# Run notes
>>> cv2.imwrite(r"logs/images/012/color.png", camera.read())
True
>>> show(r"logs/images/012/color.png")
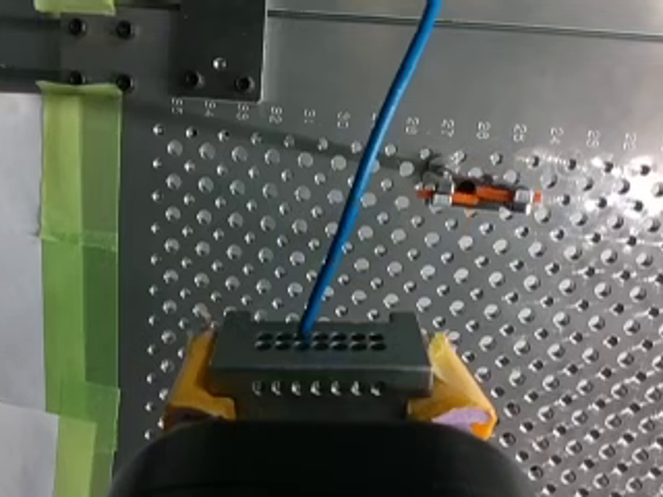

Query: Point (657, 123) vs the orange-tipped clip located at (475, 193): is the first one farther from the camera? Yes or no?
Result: yes
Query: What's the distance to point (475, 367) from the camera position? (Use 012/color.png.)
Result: Approximately 38.5 centimetres.
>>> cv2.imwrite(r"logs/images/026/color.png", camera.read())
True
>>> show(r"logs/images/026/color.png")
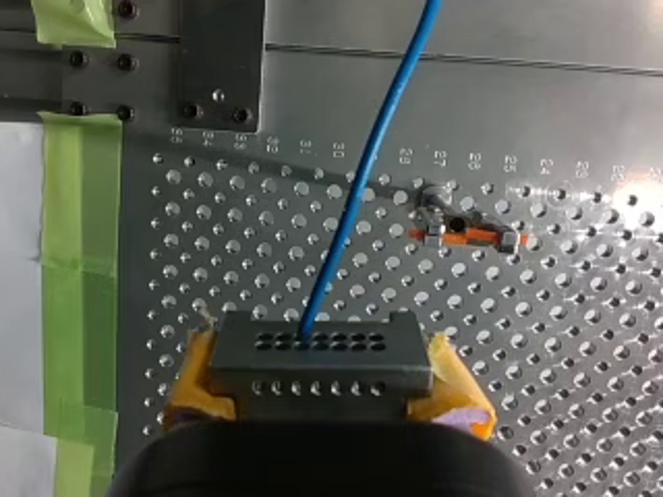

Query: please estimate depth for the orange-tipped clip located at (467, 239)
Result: Close to 21.6 centimetres.
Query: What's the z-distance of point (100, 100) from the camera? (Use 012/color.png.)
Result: Maybe 37.5 centimetres.
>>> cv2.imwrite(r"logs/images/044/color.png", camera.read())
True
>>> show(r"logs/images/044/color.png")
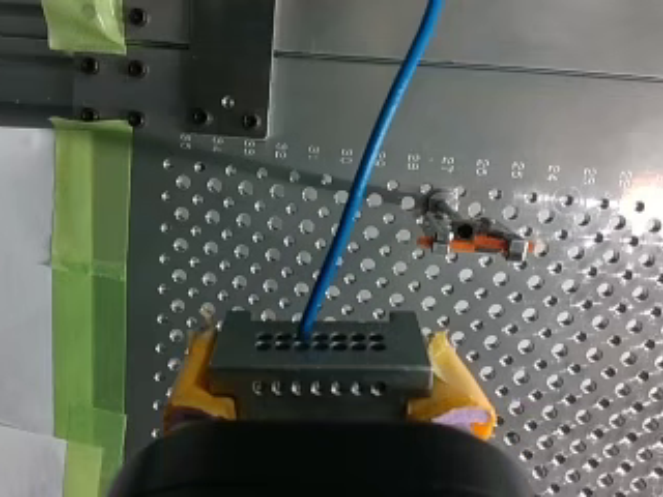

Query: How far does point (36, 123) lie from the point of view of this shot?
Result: Point (36, 123) sits about 39.3 centimetres away.
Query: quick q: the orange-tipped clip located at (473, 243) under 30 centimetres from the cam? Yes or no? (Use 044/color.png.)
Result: yes
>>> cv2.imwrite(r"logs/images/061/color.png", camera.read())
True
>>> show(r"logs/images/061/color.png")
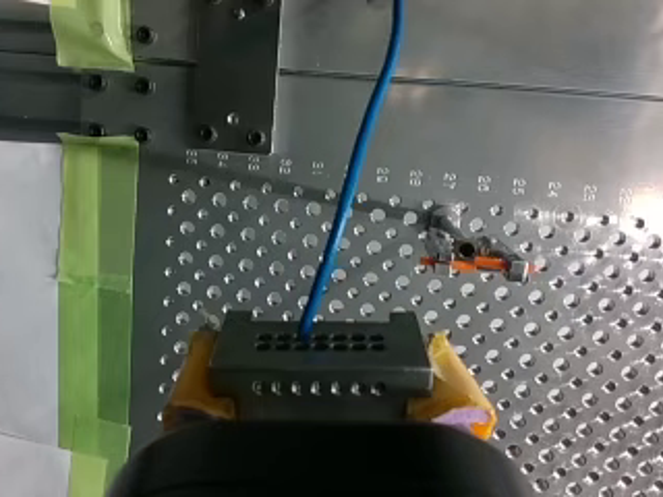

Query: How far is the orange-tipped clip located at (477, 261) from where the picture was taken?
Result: It's roughly 22.4 centimetres from the lens.
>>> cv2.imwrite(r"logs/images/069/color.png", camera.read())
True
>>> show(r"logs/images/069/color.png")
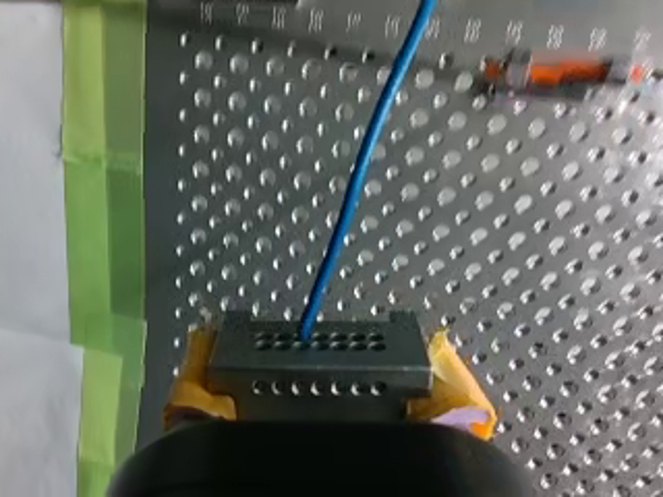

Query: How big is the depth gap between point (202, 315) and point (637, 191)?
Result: Estimated 5.4 centimetres.
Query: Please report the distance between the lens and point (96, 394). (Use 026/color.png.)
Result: Maybe 41.1 centimetres.
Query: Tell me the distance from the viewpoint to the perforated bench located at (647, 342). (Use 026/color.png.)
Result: Around 37.8 centimetres.
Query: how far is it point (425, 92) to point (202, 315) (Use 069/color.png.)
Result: Straight line: 18.4 centimetres.
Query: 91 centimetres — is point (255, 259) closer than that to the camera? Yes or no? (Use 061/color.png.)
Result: yes
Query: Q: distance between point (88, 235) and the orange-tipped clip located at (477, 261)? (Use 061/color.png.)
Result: That's roughly 27.7 centimetres.
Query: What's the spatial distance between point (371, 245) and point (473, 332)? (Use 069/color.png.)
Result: Roughly 7.5 centimetres in a straight line.
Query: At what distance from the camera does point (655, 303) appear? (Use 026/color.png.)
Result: The camera is 37.4 centimetres from point (655, 303).
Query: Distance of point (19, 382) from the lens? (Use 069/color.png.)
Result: It's roughly 41.3 centimetres from the lens.
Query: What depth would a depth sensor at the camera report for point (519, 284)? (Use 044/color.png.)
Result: 37.9 centimetres from the camera.
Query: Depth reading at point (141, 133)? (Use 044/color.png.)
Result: 38.5 centimetres from the camera.
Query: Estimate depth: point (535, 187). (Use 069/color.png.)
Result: Roughly 33.1 centimetres.
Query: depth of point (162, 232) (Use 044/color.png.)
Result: About 39.4 centimetres.
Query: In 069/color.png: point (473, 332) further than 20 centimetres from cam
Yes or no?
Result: yes
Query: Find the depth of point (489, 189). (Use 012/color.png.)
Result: Estimated at 20.8 centimetres.
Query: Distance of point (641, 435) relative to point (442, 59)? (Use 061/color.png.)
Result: Estimated: 25.9 centimetres.
